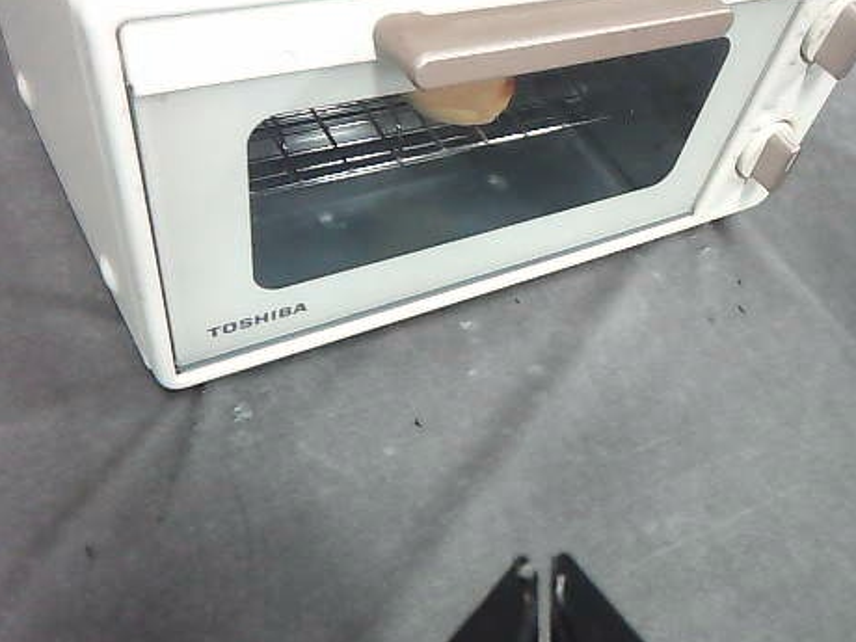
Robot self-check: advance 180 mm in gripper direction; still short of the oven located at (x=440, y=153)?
Yep.

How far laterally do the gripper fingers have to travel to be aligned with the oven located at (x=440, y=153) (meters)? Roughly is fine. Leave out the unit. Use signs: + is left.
0.06

